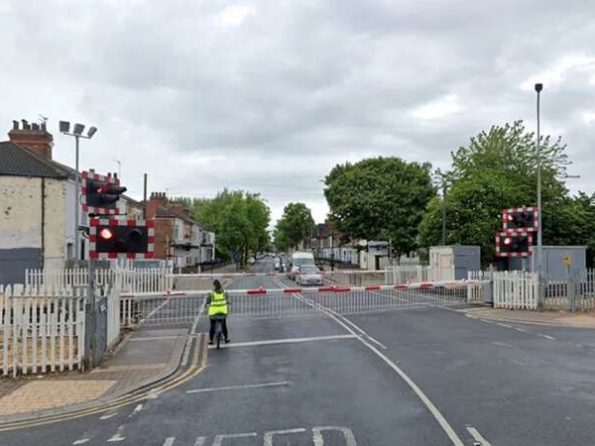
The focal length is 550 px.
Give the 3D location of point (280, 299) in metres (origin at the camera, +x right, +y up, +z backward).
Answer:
(-0.76, -3.37, -24.14)

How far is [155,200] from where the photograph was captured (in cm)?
6006

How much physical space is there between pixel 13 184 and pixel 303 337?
1931 cm

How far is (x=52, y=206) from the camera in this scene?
90.1 ft

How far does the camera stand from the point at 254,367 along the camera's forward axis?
35.6 feet

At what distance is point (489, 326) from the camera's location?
16484mm

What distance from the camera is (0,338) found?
1388 cm

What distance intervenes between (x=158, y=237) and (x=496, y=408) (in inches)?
1965

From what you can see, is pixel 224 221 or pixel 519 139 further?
pixel 224 221

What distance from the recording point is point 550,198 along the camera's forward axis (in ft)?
121

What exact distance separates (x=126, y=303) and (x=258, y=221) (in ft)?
180

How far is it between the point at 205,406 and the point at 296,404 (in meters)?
1.31

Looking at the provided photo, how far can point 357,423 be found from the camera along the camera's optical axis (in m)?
6.94

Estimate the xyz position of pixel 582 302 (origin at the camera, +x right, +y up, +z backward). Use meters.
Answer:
(10.28, -2.88, -19.84)

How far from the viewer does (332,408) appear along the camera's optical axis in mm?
7656

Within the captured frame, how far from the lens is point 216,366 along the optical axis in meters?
11.1

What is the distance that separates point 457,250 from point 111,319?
19719 mm

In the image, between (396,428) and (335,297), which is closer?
(396,428)

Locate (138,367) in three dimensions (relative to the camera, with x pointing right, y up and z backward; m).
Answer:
(-3.14, -2.84, -10.85)

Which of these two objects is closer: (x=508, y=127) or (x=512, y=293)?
(x=512, y=293)

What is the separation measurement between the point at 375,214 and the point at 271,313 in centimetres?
3242

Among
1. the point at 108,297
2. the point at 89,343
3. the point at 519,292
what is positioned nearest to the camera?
the point at 89,343

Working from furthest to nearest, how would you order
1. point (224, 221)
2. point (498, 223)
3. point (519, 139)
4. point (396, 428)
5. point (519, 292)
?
1. point (224, 221)
2. point (519, 139)
3. point (498, 223)
4. point (519, 292)
5. point (396, 428)
